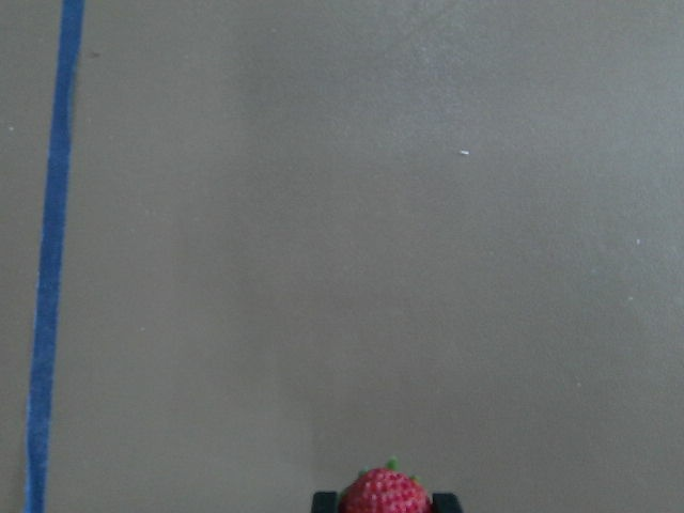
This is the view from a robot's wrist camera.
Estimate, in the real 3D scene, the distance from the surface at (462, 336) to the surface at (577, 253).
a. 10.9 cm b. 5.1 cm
b.
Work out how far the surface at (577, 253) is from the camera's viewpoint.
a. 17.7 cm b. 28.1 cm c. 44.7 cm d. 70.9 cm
a.
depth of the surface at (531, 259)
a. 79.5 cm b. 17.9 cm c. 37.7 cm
b.
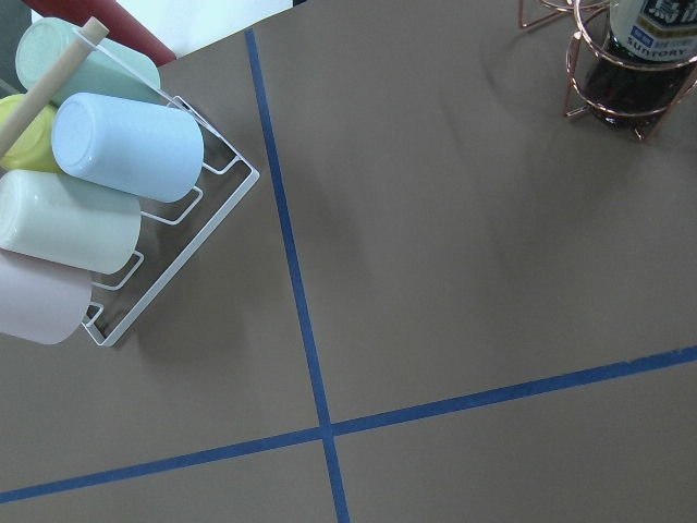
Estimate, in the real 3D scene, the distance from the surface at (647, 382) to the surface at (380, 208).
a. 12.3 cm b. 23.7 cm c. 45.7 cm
b.
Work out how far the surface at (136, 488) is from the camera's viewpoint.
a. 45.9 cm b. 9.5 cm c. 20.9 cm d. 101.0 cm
a.
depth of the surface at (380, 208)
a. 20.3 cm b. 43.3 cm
b.
